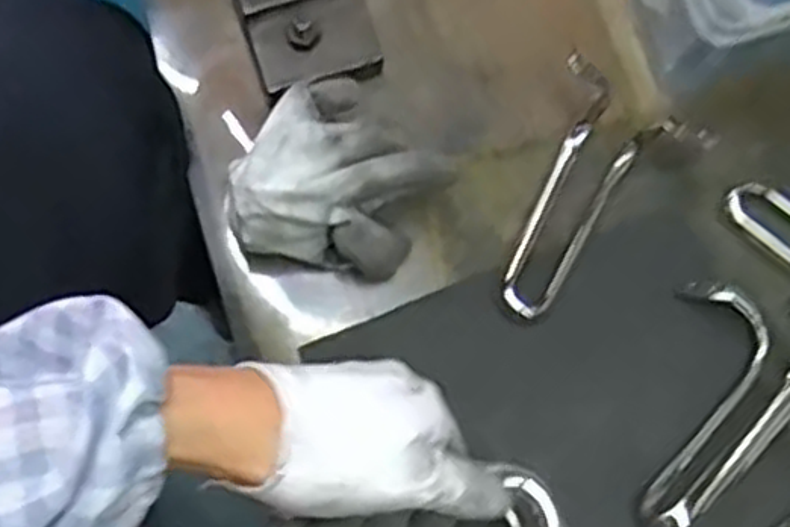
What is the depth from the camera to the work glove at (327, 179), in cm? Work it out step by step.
Edge pixels: (360, 88), (241, 249)
Actual size across the view ≈ 9.5 cm
Apparent size = √((360 - 241)² + (249 - 88)²) = 200 px
Focal length ≈ 980 px
Depth = focal length · actual size / apparent size = 980 · 9.5 / 200 = 46.5 cm
